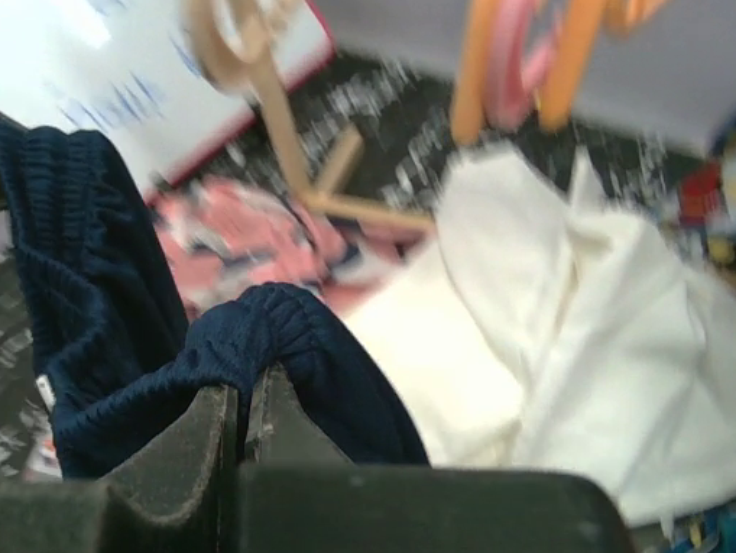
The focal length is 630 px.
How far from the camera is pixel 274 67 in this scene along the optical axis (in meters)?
0.524

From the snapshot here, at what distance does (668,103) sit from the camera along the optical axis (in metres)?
0.701

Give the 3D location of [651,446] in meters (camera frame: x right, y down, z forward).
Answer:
(0.201, 0.122, 0.473)

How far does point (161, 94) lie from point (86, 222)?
0.513m

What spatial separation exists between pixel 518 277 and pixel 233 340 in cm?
40.1

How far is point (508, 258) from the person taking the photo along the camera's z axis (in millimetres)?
526

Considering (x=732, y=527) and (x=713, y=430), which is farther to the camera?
(x=713, y=430)

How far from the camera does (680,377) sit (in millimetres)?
479

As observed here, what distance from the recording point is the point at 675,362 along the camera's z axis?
476 millimetres

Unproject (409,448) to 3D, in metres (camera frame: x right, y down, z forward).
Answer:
(0.011, 0.046, 0.169)

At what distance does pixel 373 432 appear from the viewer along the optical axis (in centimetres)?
15.8

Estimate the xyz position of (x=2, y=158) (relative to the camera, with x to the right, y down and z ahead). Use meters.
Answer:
(-0.155, -0.051, 0.249)

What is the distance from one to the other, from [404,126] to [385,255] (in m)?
0.212

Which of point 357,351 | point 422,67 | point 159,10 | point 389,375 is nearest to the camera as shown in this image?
point 357,351

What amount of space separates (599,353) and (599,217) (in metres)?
0.097

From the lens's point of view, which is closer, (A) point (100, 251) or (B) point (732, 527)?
(A) point (100, 251)

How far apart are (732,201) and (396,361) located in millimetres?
355

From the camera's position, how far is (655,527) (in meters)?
0.476

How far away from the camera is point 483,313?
50.8 cm

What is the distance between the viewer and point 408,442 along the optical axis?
16.9 centimetres

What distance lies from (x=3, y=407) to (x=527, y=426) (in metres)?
0.510

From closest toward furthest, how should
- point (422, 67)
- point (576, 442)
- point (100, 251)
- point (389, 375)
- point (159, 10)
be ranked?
point (100, 251) → point (576, 442) → point (389, 375) → point (159, 10) → point (422, 67)

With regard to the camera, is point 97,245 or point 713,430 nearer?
point 97,245
